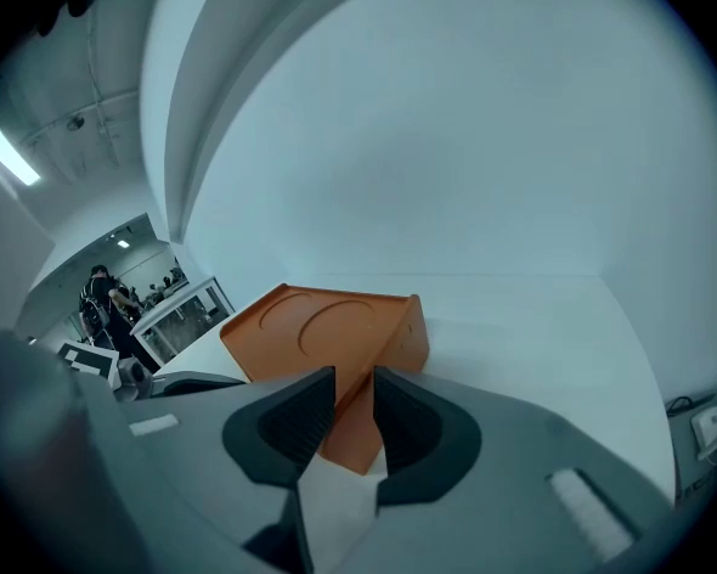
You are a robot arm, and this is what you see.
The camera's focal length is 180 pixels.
[INFO] the box near (333, 330) distance to camera (centimetres): 16.5
[INFO] direct distance the point at (214, 133)–the box near (333, 330) (centimetres): 84.8
[INFO] distance camera to the point at (213, 304) (centimetres): 238.1
[INFO] the point at (187, 288) camera distance (centimetres): 147.5
[INFO] dist the point at (192, 263) to the point at (344, 265) (centimetres): 309.7
[INFO] line length the point at (430, 159) to the point at (187, 288) (centimetres): 223.8
